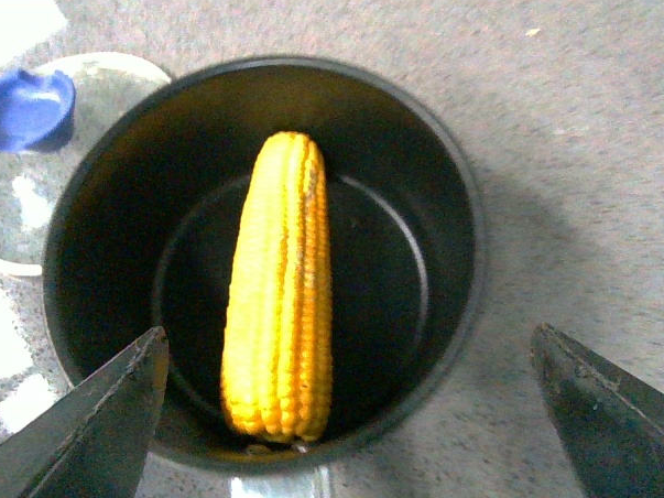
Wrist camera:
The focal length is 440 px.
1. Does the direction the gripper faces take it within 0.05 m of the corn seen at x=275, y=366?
No
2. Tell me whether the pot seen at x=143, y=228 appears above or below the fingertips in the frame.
Above
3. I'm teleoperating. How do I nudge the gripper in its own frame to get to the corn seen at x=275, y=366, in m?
Left: 0.023 m, down: 0.067 m, forward: 0.055 m
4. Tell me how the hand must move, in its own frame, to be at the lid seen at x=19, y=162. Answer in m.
Left: 0.209 m, down: 0.034 m, forward: 0.207 m
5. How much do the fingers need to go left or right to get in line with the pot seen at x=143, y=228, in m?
Left: 0.099 m
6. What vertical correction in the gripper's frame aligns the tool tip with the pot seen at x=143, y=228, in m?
Down: 0.043 m
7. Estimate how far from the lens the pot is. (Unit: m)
Approximately 0.235 m
